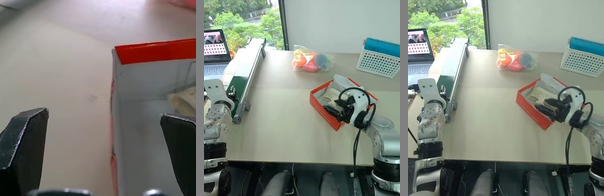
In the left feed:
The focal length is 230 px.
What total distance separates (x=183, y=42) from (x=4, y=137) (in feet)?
0.647

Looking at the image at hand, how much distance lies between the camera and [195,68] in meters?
0.241

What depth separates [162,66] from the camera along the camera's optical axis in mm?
234

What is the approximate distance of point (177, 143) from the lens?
9.0cm

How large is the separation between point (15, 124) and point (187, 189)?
64 millimetres

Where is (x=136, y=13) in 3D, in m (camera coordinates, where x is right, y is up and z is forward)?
(0.069, 0.152, 0.418)

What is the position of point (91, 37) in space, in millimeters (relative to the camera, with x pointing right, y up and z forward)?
(-11, 100, 383)

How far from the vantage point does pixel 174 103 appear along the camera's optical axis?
0.258 metres

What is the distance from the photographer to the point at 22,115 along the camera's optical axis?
0.259 feet

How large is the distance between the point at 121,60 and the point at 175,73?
0.062m

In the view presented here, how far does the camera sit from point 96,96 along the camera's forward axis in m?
0.282

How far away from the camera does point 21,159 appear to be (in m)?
0.063

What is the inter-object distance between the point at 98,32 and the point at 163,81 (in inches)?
7.22

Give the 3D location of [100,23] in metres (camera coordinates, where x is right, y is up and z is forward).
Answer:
(0.004, 0.130, 0.406)

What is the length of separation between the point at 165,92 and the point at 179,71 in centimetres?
3.2

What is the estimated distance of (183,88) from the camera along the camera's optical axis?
259 millimetres

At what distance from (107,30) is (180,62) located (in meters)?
0.187

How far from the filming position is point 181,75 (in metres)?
0.246
